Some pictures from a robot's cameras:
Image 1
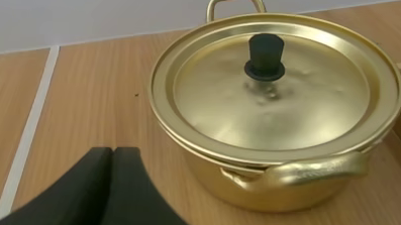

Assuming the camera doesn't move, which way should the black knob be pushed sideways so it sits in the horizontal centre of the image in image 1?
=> left
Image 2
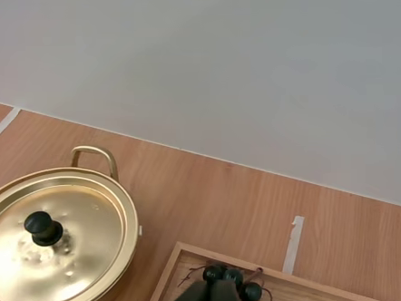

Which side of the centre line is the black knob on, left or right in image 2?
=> left
